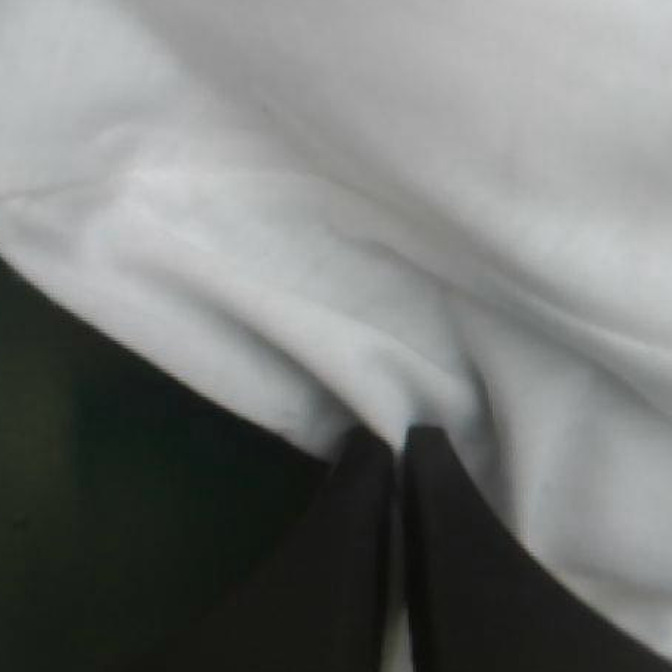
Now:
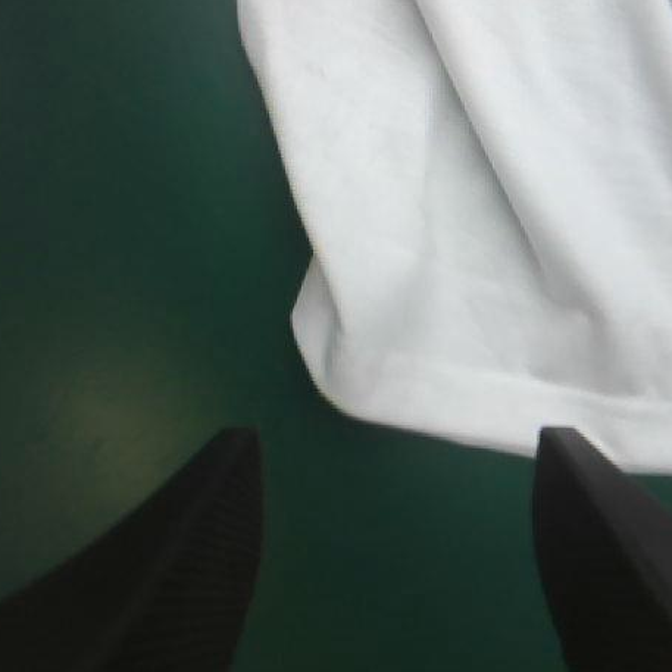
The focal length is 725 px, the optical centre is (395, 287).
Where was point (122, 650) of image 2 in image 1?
on the gripper
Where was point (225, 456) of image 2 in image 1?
on the gripper
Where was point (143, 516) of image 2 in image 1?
on the gripper
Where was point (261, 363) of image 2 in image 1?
out of view
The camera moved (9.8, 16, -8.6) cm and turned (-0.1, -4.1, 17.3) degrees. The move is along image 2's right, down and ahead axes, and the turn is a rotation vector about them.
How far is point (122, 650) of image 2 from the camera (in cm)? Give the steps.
Same point in image 1: it moves with the camera, so can't triangulate
Depth by eye ≈ 6.3 cm
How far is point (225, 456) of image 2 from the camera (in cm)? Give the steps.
Same point in image 1: it moves with the camera, so can't triangulate
Depth by eye ≈ 10.3 cm
